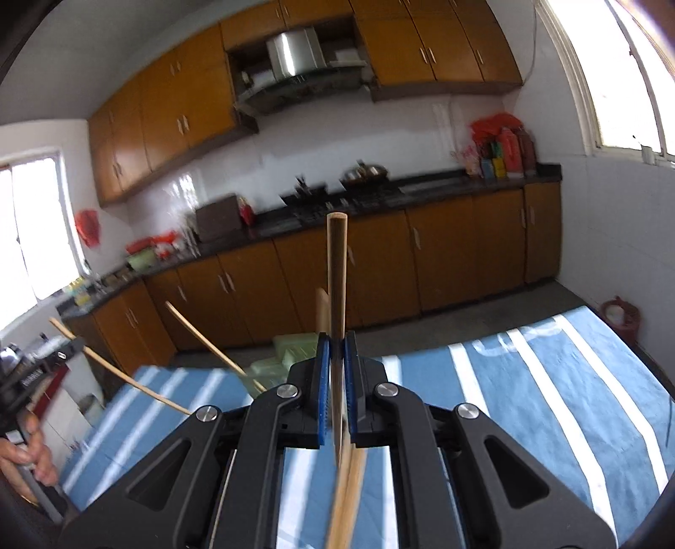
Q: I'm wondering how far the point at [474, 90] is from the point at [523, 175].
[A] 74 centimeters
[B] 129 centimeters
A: A
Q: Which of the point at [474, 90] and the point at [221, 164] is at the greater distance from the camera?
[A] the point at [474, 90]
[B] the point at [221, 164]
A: B
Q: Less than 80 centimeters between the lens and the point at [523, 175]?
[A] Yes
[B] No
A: B
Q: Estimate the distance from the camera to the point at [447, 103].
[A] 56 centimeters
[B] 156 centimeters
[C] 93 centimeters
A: B
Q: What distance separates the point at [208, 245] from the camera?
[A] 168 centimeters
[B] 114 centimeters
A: A
